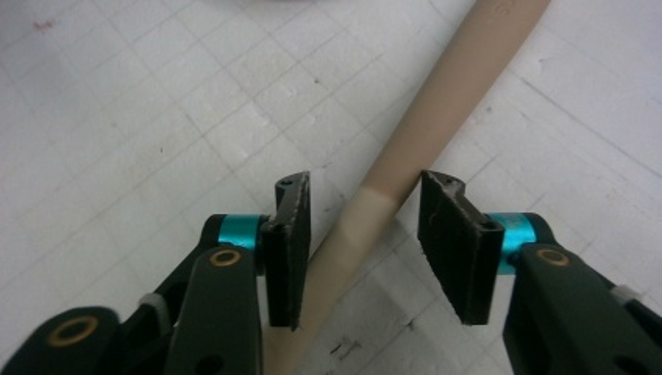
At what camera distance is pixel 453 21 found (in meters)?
0.136

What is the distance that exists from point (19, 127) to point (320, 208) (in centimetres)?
13.0

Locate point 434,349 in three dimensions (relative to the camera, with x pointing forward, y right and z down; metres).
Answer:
(0.101, 0.031, 0.049)

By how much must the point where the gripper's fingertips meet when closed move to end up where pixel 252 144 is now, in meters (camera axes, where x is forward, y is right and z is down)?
(0.015, -0.038, -0.022)

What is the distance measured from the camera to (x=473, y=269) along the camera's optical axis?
0.066 metres

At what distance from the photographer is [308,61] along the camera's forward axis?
0.136 m

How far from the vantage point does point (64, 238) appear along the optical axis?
0.122 m

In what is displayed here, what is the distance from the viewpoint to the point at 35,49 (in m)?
0.150

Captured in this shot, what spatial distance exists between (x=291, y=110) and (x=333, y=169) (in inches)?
1.16

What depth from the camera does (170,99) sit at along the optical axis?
13.6 centimetres

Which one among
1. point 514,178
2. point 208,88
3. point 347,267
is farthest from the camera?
point 208,88

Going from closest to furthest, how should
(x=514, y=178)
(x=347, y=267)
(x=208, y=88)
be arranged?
(x=347, y=267)
(x=514, y=178)
(x=208, y=88)

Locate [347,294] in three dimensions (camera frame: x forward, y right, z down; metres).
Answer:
(0.108, 0.005, 0.034)

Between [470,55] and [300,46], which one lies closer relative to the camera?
[470,55]

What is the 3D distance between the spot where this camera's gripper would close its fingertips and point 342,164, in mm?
18

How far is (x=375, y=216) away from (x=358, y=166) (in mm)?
33

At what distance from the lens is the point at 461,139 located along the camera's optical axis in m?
0.121

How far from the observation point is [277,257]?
6.8cm

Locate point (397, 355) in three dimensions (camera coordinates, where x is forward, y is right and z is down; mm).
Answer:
(102, 20, 51)

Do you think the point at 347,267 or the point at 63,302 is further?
the point at 63,302

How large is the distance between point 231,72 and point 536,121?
117 mm

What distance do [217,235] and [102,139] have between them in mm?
94

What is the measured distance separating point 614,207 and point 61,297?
0.614 feet

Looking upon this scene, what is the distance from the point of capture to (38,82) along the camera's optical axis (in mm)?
144

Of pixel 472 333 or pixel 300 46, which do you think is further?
pixel 300 46

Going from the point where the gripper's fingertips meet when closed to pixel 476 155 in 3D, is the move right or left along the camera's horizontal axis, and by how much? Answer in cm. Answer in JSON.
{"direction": "right", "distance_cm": 4.2}

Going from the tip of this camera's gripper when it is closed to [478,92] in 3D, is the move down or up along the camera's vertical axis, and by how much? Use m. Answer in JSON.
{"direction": "up", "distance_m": 0.035}
